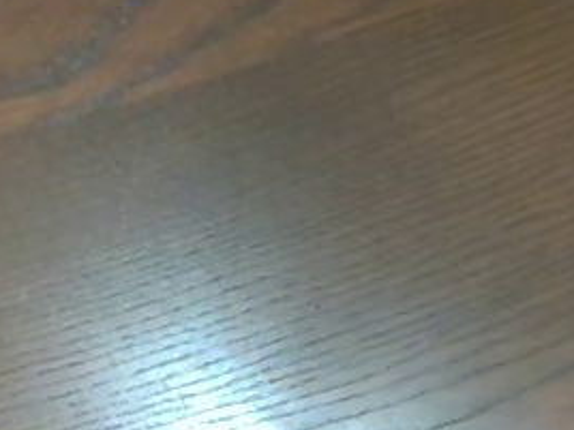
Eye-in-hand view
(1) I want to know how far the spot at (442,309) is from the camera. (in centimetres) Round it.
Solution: 27 centimetres
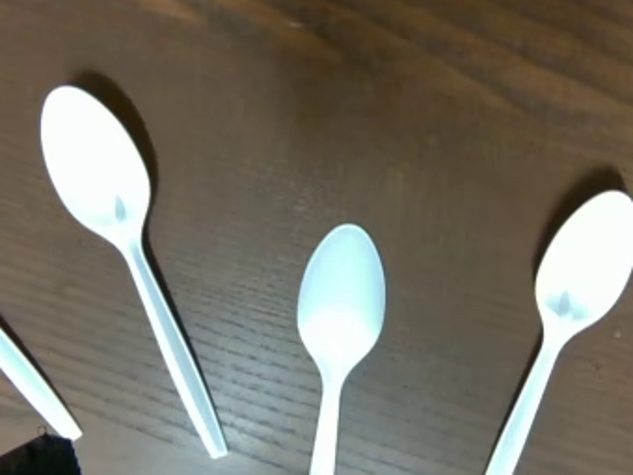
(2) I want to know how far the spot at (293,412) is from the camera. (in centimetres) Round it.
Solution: 27 centimetres
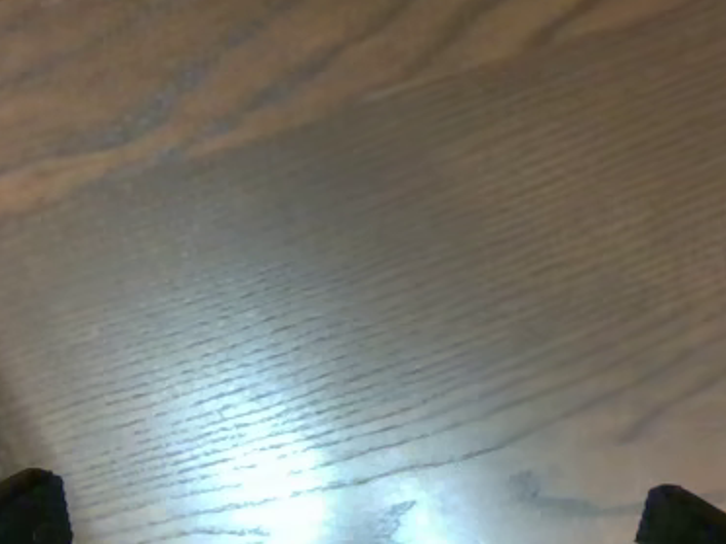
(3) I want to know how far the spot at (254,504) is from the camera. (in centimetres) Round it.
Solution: 30 centimetres
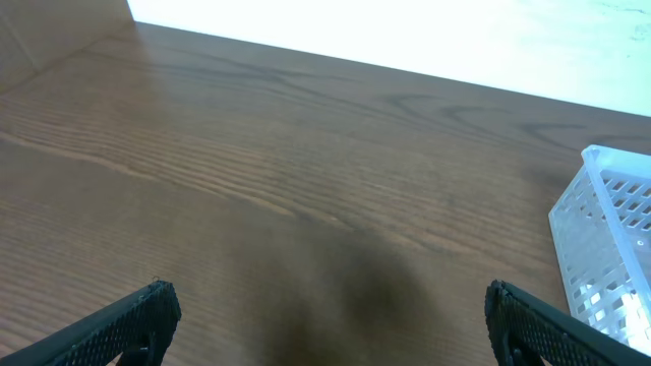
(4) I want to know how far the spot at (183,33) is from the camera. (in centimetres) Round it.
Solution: 62 centimetres
